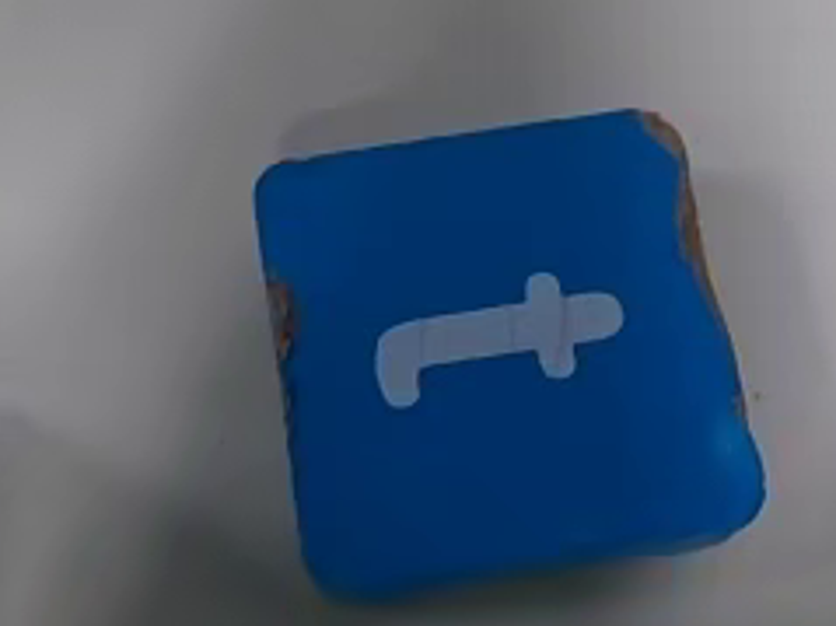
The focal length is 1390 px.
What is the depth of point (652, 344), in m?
0.094
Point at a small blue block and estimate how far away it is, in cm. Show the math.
Location: (512, 372)
Endpoints: (284, 387), (723, 318)
Size in pixels = √((723 - 284)² + (387 - 318)²) = 444 px
Real size ≈ 3.0 cm
Depth = focal length · real size / size in pixels = 1390 · 3.0 / 444 = 9.4 cm
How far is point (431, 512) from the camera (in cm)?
9.0
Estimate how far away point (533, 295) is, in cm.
9.5
